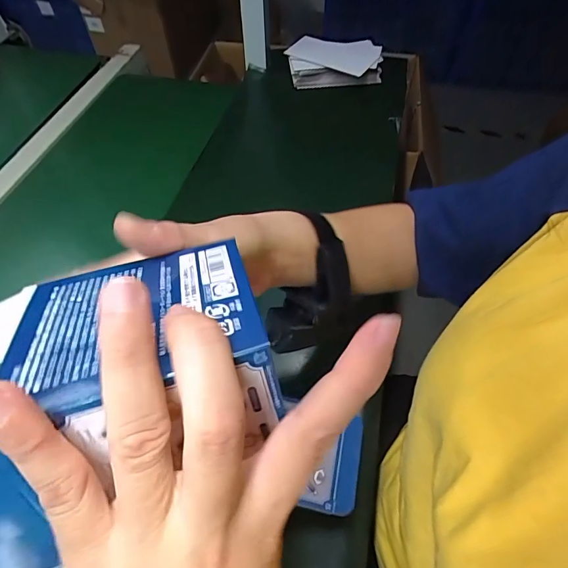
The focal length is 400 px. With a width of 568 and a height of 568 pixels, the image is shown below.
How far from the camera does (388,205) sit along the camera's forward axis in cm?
37.0

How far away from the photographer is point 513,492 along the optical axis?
203 millimetres

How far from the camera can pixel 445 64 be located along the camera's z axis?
1769 mm

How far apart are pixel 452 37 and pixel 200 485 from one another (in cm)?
206.3

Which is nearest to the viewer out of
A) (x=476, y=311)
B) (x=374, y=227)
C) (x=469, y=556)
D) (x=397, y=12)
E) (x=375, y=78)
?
(x=469, y=556)

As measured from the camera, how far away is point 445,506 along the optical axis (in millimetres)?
229

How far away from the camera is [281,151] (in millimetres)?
791

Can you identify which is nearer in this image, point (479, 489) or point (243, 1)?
point (479, 489)

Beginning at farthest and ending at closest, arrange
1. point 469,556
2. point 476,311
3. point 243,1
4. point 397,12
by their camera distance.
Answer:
1. point 397,12
2. point 243,1
3. point 476,311
4. point 469,556

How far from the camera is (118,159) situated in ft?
2.64

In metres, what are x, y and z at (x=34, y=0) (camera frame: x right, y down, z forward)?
(-1.068, -1.214, 1.710)

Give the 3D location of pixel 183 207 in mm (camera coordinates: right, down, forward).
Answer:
(-201, -152, 795)

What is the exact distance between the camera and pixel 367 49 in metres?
0.73

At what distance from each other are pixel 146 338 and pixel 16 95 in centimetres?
95.0

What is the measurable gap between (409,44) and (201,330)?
1832mm

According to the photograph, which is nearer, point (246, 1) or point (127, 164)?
point (127, 164)

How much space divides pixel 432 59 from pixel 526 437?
1903 mm

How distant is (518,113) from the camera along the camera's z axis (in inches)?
81.15

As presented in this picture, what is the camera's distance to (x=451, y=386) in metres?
0.25

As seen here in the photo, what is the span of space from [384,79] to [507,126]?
172.7cm

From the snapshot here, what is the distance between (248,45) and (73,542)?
141.6cm

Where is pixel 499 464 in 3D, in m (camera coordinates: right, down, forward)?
(0.115, 0.097, 0.214)

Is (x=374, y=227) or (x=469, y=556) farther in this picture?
(x=374, y=227)
